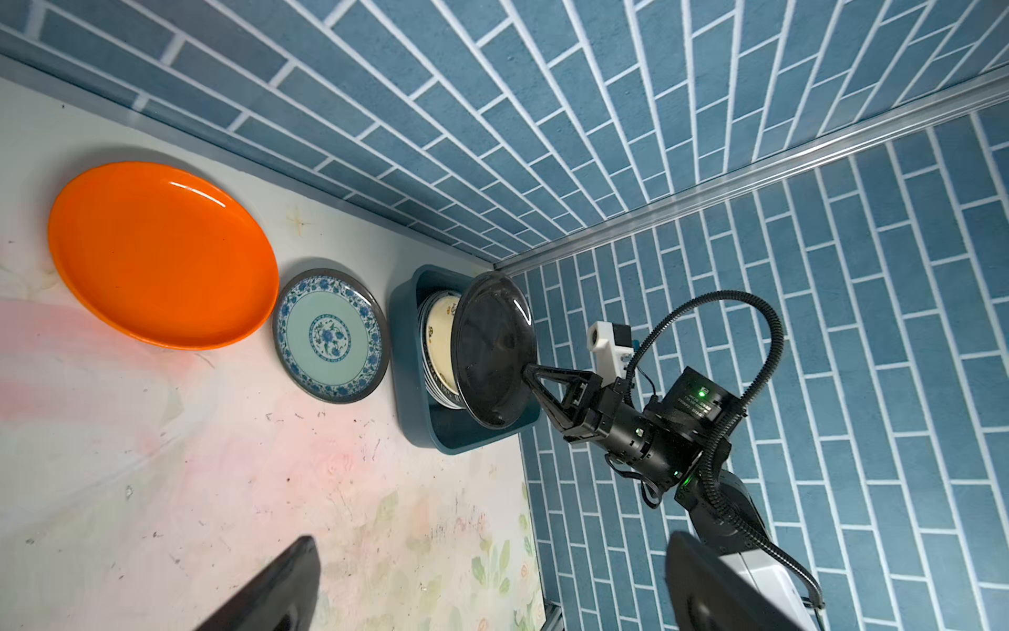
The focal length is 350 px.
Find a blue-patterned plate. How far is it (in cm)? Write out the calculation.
Position in the image: (331, 329)
Edge pixels: (331, 270), (331, 402)
Span in pixels = 402 - 270 = 132 px
Real span: about 14.6 cm
Depth = focal length * real span / span in pixels = 350 * 14.6 / 132 = 38.7 cm
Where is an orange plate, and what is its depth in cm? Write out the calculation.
Position in the image: (163, 253)
Edge pixels: (128, 334), (197, 177)
Span in pixels = sqrt((197 - 128)^2 + (334 - 177)^2) = 171 px
Real span: about 14.1 cm
Depth = focal length * real span / span in pixels = 350 * 14.1 / 171 = 28.9 cm
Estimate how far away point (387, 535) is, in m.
0.442
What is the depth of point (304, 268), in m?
0.413
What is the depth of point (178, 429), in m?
0.293
